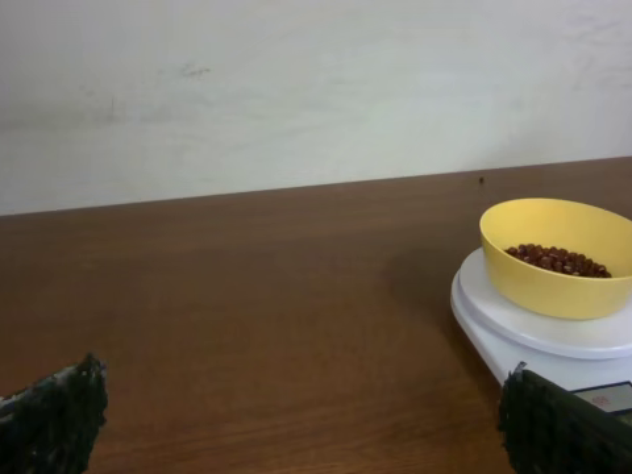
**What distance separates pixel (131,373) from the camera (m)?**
~0.327 metres

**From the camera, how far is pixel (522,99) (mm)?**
~619 millimetres

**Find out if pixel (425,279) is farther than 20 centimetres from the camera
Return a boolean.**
True

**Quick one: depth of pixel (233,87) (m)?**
~0.550 metres

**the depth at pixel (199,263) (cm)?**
~45.8 centimetres

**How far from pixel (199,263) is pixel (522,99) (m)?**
~0.507 metres

